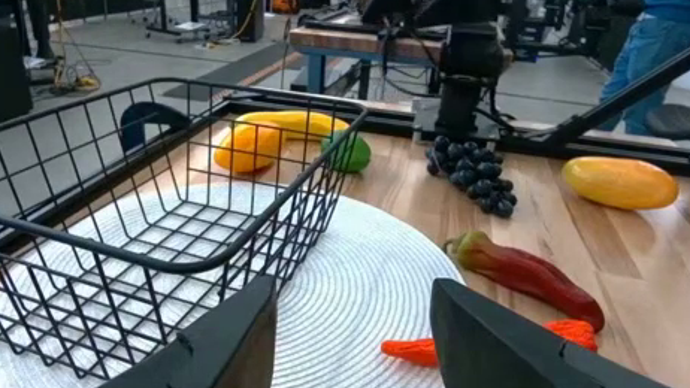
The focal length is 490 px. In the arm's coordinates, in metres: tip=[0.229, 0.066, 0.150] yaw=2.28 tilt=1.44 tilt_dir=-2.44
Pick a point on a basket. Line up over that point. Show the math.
Basket: at (138, 229)
Where the gripper would land: below the image
Error right in the image ≈ -0.174 m
Error up in the image ≈ 0.312 m
Image right, in the arm's axes = (cos(yaw), sin(yaw)) = (cos(2.28), sin(2.28)) = (-0.651, 0.759)
Image up, in the arm's axes = (-sin(yaw), cos(yaw)) = (-0.759, -0.651)
Move = error right × image right + error up × image up = -0.174 × (-0.651, 0.759) + 0.312 × (-0.759, -0.651) = (-0.124, -0.335) m
Goal = tip + move = (0.229, 0.066) + (-0.124, -0.335) = (0.105, -0.269) m
Length of the move = √((-0.124)² + (-0.335)²) = 0.357 m
Lined up to begin with (within 0.02 m)? 0.357 ≥ 0.02, so no
